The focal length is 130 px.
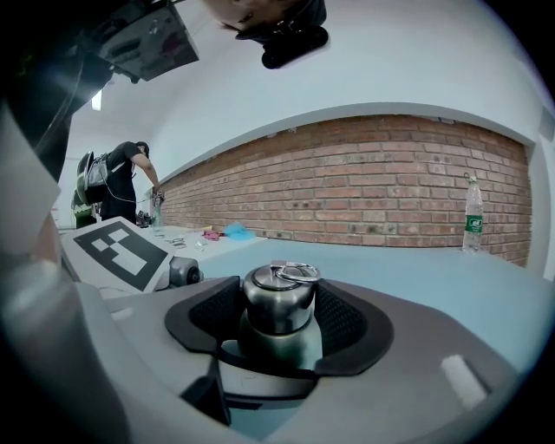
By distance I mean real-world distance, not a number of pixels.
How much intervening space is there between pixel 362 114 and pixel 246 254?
33.58 inches

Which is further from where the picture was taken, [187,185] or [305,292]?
[187,185]

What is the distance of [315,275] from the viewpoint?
8.5 centimetres

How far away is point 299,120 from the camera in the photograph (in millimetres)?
577

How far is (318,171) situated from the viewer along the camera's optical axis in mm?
637

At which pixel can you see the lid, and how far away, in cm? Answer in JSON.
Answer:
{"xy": [279, 299], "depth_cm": 7.2}

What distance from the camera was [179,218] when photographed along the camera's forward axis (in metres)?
1.425

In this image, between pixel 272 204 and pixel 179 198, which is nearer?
pixel 272 204

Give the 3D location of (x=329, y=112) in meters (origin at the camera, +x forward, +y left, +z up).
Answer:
(0.486, -0.255, 0.509)

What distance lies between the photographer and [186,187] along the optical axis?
4.194 feet

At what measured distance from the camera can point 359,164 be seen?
21.23 inches

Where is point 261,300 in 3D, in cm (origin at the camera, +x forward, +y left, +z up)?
(7.4, 0.9, -5.0)

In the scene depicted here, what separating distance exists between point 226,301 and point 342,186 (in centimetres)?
66.6

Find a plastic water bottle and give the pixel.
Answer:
(472, 218)

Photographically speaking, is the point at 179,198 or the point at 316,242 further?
the point at 179,198

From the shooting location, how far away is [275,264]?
89 millimetres

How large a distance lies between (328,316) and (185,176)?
5.633ft

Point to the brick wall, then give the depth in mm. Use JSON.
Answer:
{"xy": [390, 190], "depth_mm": 481}

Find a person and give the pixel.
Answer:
(120, 183)

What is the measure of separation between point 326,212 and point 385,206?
285mm

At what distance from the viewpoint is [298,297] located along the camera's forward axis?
0.075 metres
